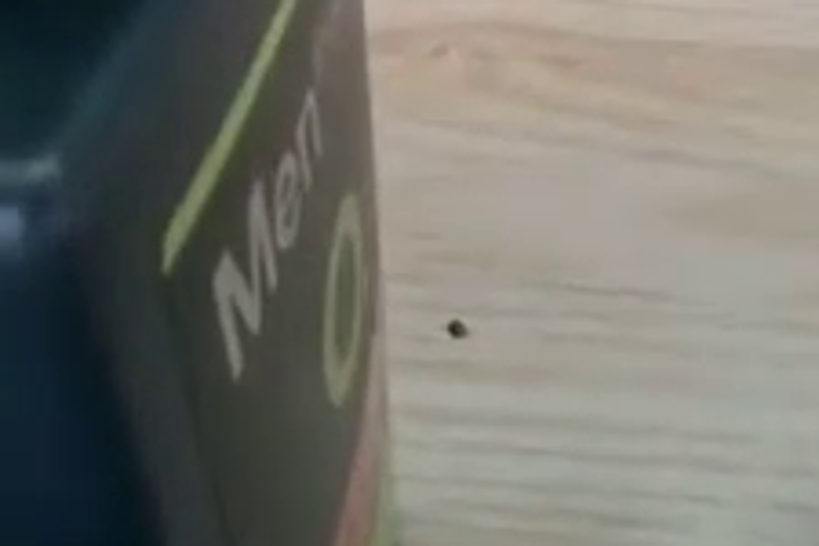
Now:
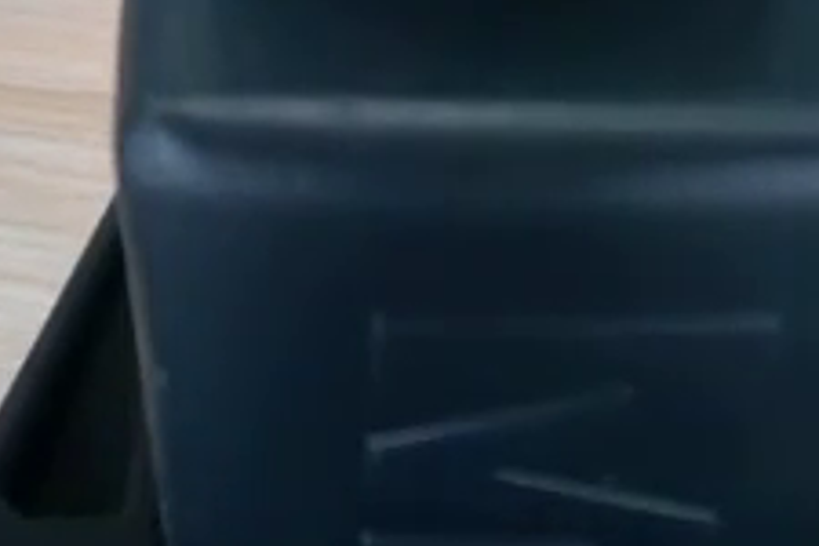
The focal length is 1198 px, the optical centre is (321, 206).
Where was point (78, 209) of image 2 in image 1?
out of view
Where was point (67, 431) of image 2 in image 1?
on the gripper
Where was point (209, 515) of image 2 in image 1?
on the gripper
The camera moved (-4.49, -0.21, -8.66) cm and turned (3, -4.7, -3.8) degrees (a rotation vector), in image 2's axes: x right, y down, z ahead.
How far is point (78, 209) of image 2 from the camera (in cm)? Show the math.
Same point in image 1: out of view, so can't triangulate
Depth ≈ 31.1 cm
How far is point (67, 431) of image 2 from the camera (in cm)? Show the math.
Same point in image 1: it moves with the camera, so can't triangulate
Depth ≈ 8.6 cm
